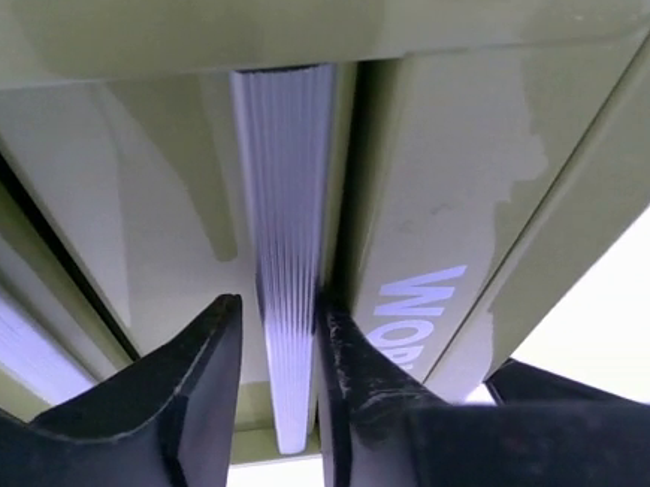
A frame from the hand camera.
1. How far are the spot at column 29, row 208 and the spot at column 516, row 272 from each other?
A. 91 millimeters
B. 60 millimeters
A
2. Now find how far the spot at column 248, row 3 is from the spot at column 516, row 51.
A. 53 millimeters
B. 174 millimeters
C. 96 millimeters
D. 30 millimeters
D
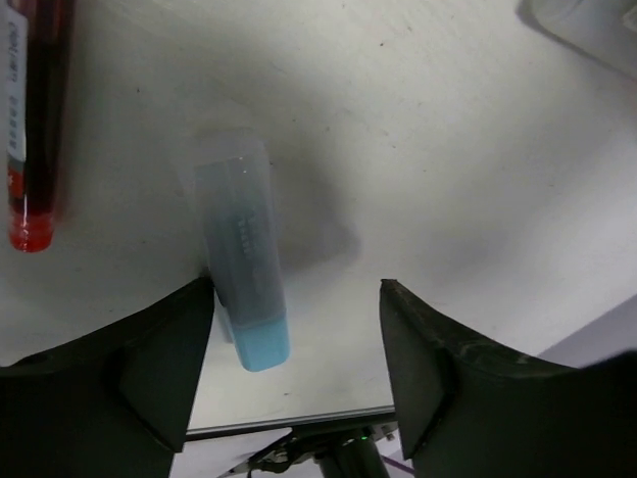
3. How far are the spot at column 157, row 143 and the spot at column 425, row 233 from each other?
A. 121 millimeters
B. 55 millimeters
A
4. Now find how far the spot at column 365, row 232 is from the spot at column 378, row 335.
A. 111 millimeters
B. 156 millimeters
A
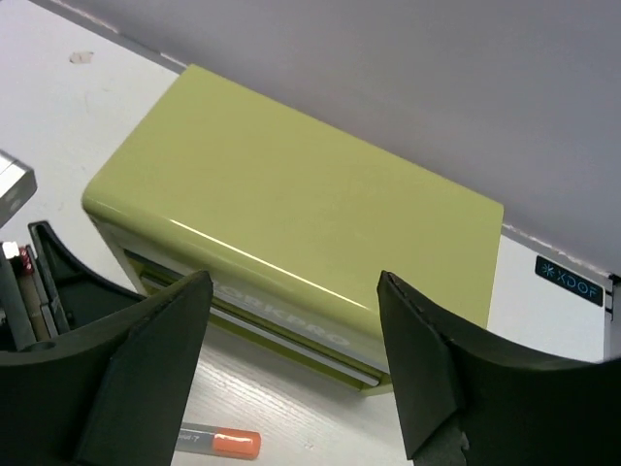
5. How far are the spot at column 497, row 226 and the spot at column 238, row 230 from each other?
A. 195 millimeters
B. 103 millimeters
A
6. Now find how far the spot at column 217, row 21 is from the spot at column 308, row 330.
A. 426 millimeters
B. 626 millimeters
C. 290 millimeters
A
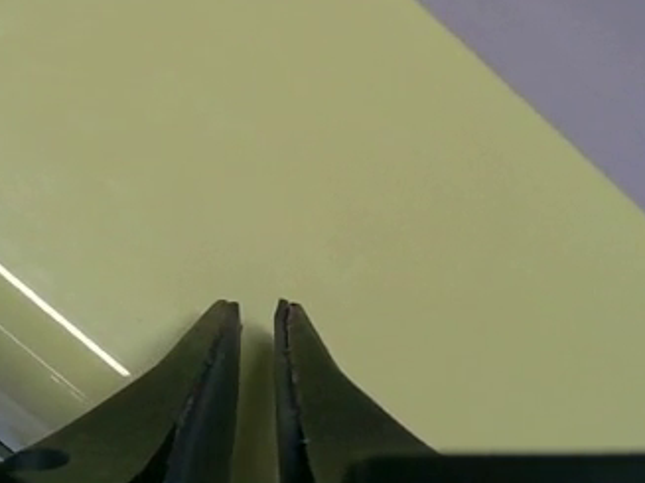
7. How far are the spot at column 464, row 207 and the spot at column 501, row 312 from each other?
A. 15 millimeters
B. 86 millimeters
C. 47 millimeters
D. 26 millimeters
D
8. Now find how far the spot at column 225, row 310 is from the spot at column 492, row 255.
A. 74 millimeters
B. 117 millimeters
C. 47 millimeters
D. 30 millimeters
A
